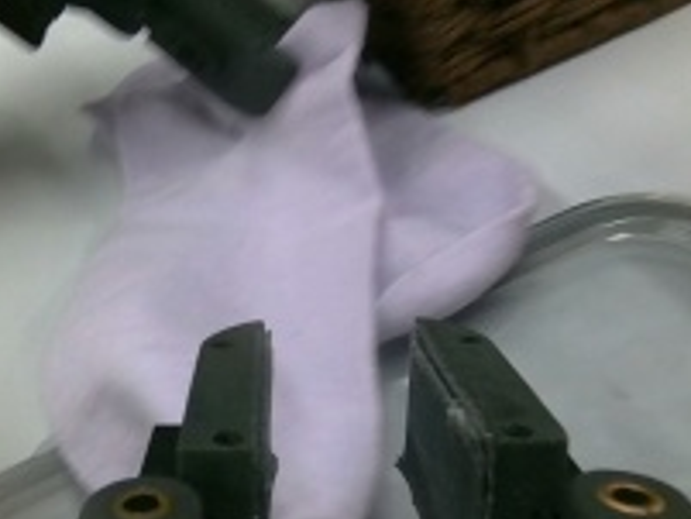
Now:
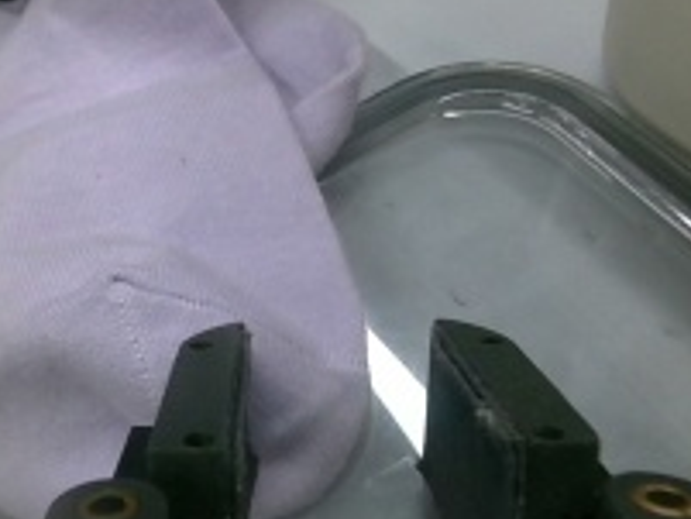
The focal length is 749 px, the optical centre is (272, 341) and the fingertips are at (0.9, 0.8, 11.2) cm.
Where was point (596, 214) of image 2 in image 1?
out of view
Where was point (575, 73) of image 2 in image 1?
out of view
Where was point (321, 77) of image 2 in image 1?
[496, 211]
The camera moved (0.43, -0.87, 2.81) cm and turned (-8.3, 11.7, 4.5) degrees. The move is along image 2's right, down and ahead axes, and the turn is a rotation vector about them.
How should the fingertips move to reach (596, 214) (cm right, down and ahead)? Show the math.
Same point in image 1: out of view, so can't triangulate
Depth ≈ 13.3 cm
Right of the camera = (x − centre x) × depth ÷ focal length = (596 − 272) × 13.3 ÷ 749 = 5.8 cm
Down from the camera = (y − centre y) × depth ÷ focal length = (214 − 341) × 13.3 ÷ 749 = -2.3 cm
From the fingertips = (right, down, depth) − fingertips = (5.8, -2.3, 13.3) − (0.9, 0.8, 11.2) = (4.9, -3.1, 2.1) cm
Between the fingers? no
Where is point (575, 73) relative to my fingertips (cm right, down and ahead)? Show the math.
Same point in image 1: out of view, so can't triangulate
Depth ≈ 15.1 cm
Right of the camera = (x − centre x) × depth ÷ focal length = (575 − 272) × 15.1 ÷ 749 = 6.1 cm
Down from the camera = (y − centre y) × depth ÷ focal length = (73 − 341) × 15.1 ÷ 749 = -5.4 cm
From the fingertips = (right, down, depth) − fingertips = (6.1, -5.4, 15.1) − (0.9, 0.8, 11.2) = (5.2, -6.2, 3.9) cm
Between the fingers? no
